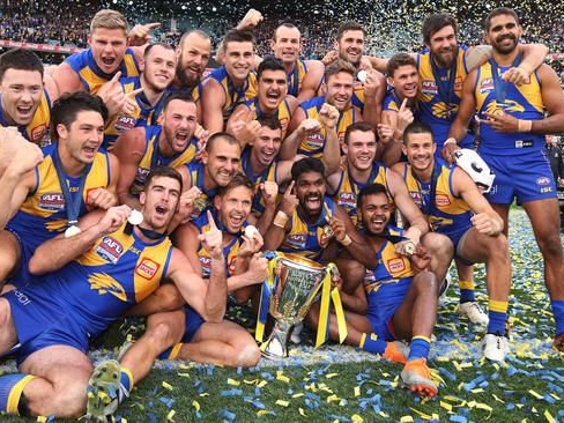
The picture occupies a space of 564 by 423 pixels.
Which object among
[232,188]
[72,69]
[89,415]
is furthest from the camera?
[72,69]

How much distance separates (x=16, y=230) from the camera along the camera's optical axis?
379 cm

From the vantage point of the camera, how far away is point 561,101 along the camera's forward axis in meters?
4.56

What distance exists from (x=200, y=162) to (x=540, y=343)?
331cm

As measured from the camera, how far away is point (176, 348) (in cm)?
382

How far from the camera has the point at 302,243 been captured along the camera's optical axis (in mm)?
4583

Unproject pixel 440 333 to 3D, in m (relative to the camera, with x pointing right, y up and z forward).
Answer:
(1.42, -1.09, 4.70)

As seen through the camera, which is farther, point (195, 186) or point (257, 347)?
point (195, 186)

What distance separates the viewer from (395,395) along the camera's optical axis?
331 centimetres

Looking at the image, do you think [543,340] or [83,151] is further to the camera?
[543,340]

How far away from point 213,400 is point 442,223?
2.65 metres

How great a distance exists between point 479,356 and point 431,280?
2.38 ft

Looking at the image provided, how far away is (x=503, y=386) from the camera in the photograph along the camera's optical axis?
3512mm

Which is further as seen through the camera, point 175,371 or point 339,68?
point 339,68

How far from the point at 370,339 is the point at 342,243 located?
0.79m

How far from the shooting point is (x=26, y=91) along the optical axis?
12.2 ft

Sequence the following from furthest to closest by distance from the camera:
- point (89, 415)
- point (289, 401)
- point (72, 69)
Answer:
1. point (72, 69)
2. point (289, 401)
3. point (89, 415)

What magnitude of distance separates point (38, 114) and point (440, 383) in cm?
356

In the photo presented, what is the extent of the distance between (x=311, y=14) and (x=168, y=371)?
42.8 metres

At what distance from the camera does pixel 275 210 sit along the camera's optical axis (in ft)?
15.1

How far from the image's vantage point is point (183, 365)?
3677mm

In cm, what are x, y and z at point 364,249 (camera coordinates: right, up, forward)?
(69, -32, 442)

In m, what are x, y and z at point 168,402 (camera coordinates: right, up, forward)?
(-0.67, -1.12, 3.05)
